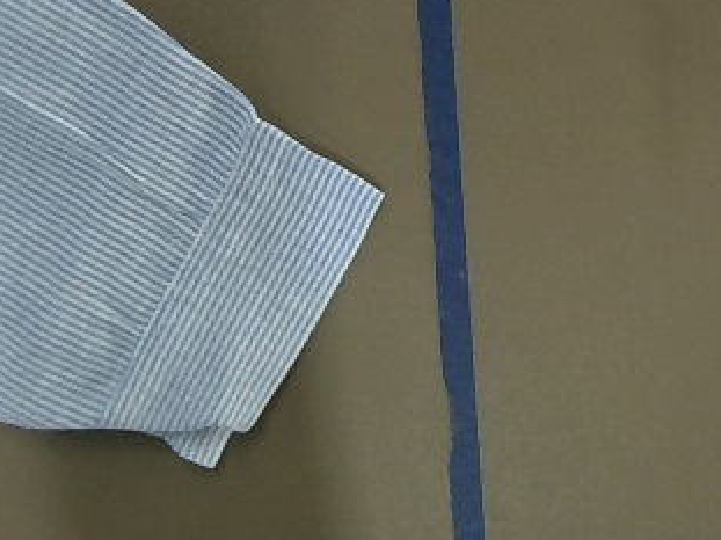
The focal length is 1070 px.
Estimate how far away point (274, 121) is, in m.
0.32
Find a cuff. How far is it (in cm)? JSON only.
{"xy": [249, 295], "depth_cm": 32.6}
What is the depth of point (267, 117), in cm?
32.0
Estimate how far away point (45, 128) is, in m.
0.32
